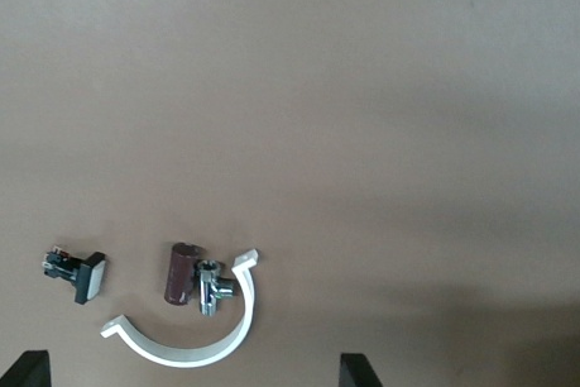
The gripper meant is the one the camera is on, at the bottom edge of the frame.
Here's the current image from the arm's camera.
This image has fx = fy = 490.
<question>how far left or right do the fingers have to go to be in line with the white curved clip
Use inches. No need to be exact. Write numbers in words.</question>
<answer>Two inches to the left</answer>
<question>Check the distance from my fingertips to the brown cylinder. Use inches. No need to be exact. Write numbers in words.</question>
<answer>Fourteen inches</answer>
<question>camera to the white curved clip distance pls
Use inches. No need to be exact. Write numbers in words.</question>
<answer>Twenty-two inches</answer>
